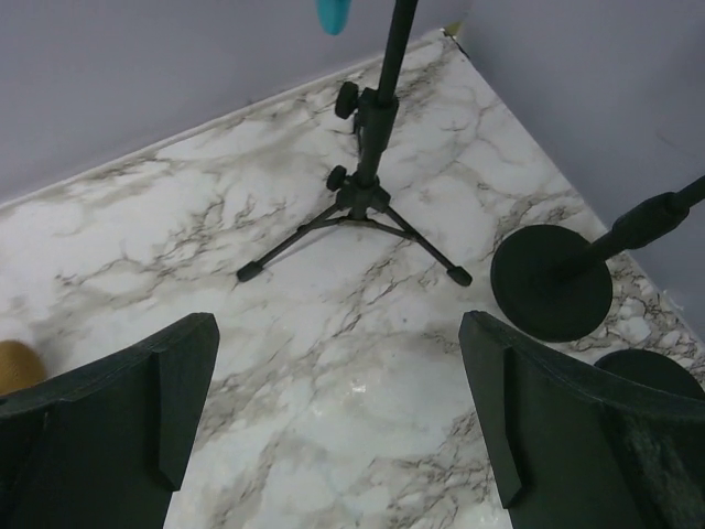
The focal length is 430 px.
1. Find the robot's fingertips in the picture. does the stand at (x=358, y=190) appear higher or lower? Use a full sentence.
The stand at (x=358, y=190) is higher in the picture.
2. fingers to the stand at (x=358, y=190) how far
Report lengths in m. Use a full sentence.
The gap from the gripper tips to the stand at (x=358, y=190) is around 0.194 m.
